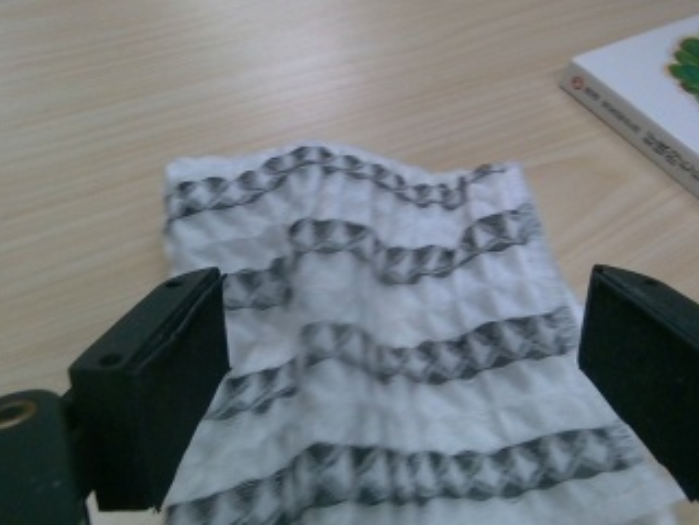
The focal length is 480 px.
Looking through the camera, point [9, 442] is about 2.2 in away.
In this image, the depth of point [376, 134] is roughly 8.7 in.
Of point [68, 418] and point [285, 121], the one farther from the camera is point [285, 121].
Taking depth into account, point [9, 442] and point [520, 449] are 5.1 in apart.
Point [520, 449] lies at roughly 5.6 in from the camera.
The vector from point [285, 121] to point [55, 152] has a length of 3.9 in.
